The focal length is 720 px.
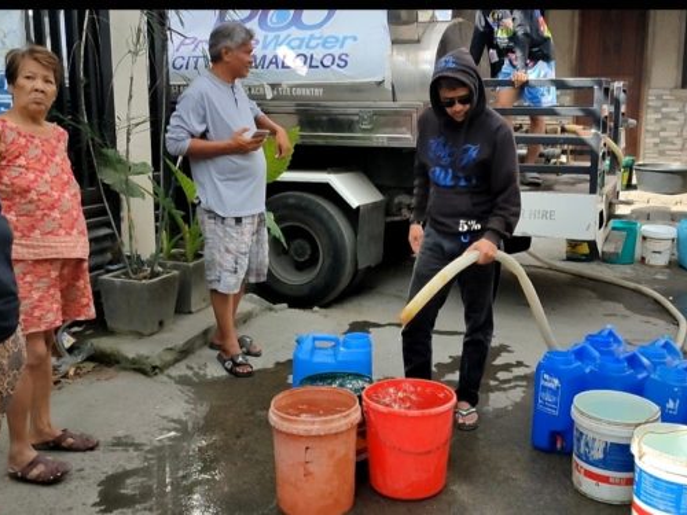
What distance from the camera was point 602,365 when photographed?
3090 millimetres

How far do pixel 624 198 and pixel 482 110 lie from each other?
7.41 m

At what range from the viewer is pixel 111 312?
14.3 ft

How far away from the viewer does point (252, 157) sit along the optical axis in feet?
13.1

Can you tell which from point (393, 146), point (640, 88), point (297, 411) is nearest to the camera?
point (297, 411)

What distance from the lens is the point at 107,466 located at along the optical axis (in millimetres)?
3134

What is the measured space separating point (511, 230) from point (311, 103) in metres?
2.71

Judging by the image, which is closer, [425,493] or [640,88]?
[425,493]

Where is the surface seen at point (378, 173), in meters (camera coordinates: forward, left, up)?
(5.83, -0.28, 0.68)

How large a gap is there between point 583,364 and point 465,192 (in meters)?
0.92

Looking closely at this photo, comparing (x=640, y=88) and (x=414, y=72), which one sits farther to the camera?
(x=640, y=88)

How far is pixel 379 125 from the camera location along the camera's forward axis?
526 cm

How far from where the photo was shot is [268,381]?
4.10m

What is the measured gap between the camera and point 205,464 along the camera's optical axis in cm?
316

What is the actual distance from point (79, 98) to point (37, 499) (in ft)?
8.45

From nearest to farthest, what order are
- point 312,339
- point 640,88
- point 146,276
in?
point 312,339
point 146,276
point 640,88

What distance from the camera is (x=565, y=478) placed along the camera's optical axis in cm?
298

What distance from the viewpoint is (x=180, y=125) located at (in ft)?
12.7

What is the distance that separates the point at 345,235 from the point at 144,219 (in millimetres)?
1433

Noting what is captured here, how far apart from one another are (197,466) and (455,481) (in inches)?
43.7

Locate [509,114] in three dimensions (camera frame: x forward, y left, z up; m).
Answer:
(4.98, -1.15, 1.00)

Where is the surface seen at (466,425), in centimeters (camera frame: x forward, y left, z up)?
(342, -59, -80)

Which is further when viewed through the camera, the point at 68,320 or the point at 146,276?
the point at 146,276
